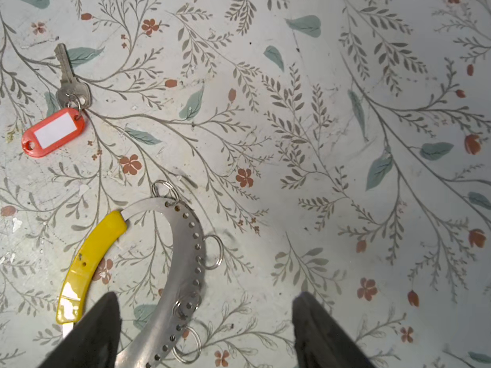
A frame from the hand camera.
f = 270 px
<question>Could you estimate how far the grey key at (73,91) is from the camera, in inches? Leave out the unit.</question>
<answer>8.1</answer>
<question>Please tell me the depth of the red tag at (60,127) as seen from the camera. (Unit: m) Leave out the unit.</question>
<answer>0.202</answer>
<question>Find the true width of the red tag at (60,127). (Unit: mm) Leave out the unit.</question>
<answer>22</answer>
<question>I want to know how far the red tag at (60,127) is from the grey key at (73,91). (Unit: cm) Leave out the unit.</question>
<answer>2.8</answer>
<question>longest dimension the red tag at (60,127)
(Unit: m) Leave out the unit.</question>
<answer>0.050</answer>
